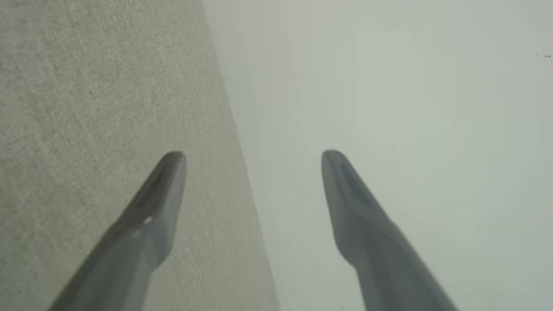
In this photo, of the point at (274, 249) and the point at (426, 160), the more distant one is the point at (274, 249).
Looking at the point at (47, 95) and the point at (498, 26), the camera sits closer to the point at (47, 95).
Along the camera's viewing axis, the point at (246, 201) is 42 centimeters out.
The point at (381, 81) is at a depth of 61 centimeters.
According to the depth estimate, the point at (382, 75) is 60 centimeters from the camera.
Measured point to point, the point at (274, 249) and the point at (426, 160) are 40 centimeters apart.
